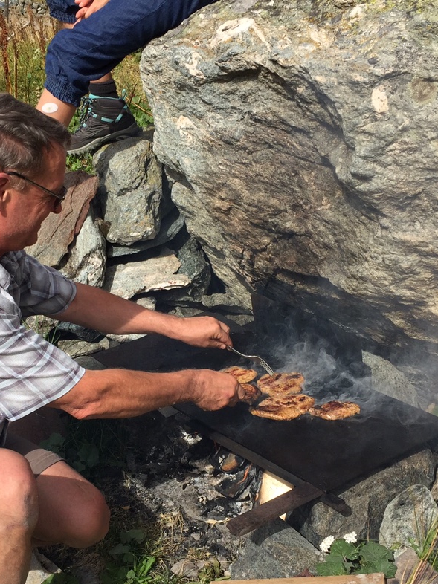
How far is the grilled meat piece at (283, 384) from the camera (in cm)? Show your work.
Edge pixels: (257, 385), (304, 381)
Physical size: about 26.1 cm
Size in pixels = sqrt((304 - 257)^2 + (385 - 381)^2) = 47 px
Focal length: about 680 px
Depth = focal length * physical size / size in pixels = 680 * 26.1 / 47 = 377.6 cm
